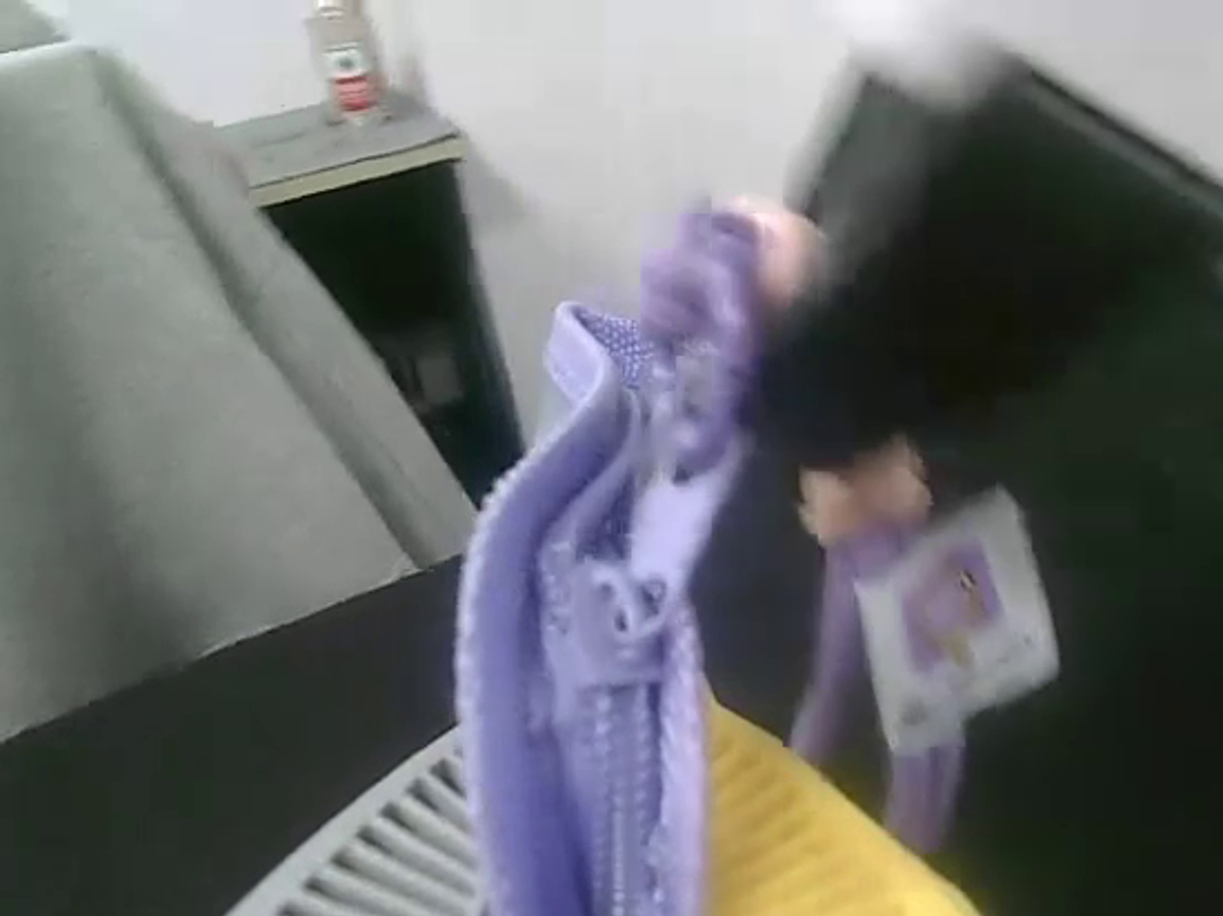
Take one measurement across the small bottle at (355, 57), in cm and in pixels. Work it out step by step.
Actual size ~ 9.1 cm
Edge pixels: (320, 66), (376, 52)
Size in the image = sqrt((376 - 320)**2 + (66 - 52)**2) = 58 px
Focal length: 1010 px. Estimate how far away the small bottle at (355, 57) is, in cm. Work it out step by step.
Depth = focal length * actual size / size in the image = 1010 * 9.1 / 58 = 158.5 cm
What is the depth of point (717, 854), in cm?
9.0
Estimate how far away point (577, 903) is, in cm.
8.6
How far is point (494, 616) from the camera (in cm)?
9.3
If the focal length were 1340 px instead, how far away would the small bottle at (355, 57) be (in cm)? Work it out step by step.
Depth = focal length * actual size / size in the image = 1340 * 9.1 / 58 = 210.2 cm
